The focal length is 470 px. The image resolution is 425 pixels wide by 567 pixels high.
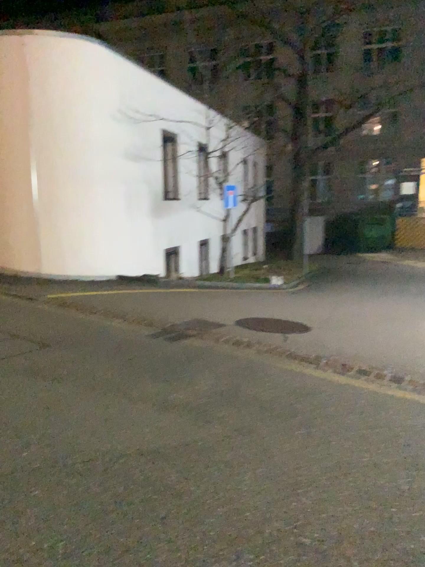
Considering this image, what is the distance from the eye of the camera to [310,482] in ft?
8.63

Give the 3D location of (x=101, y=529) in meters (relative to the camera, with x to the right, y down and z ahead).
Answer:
(-0.51, 1.18, 2.21)

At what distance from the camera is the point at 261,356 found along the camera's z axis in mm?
4816

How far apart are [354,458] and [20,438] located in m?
2.11

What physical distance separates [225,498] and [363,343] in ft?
9.72

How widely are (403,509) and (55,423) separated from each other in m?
2.22

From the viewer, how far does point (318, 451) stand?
117 inches

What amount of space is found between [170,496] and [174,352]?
2438 millimetres

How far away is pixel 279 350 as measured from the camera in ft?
16.4

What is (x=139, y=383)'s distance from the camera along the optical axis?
4.01 m

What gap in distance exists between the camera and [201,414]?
3473 millimetres

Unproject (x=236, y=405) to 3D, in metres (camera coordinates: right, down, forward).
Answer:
(0.20, 0.99, 3.65)

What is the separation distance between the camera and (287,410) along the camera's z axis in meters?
3.60

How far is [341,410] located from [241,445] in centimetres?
98

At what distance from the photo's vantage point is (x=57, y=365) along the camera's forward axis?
434 centimetres

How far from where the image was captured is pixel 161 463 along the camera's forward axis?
2.79 meters

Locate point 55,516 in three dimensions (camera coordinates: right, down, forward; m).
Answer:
(-0.76, 1.16, 2.29)
